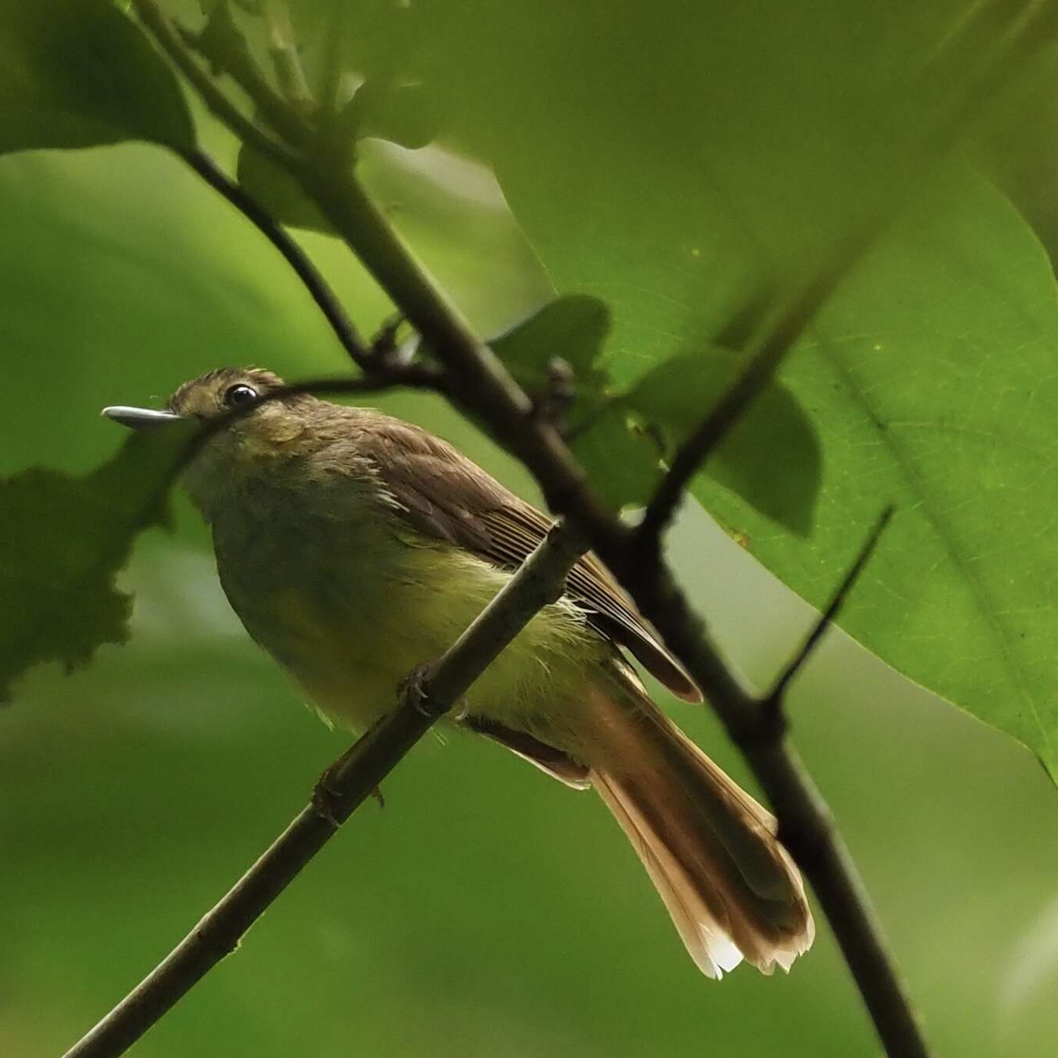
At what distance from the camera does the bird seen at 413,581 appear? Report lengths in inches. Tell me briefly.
About 14.8in.
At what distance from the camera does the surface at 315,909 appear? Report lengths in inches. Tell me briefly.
About 15.8in.
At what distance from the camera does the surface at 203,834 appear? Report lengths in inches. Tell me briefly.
About 15.7in.
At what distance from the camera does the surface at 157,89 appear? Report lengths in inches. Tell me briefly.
About 8.4in.
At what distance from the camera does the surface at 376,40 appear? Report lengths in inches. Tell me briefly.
About 7.7in.
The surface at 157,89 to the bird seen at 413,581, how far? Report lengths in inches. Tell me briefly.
Looks like 6.7in.
